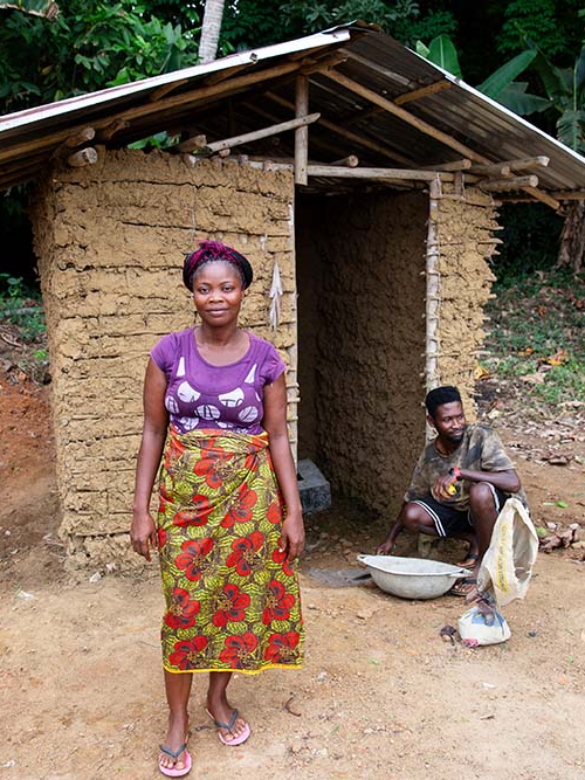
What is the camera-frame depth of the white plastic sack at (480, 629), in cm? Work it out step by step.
Edges: (456, 629), (510, 629)
Actual size across the view ≈ 23.5 cm
Size in pixels = 510 − 456 = 54 px
Focal length ≈ 790 px
Distance from the camera = focal length × actual size ÷ size in pixels = 790 × 23.5 ÷ 54 = 343.8 cm
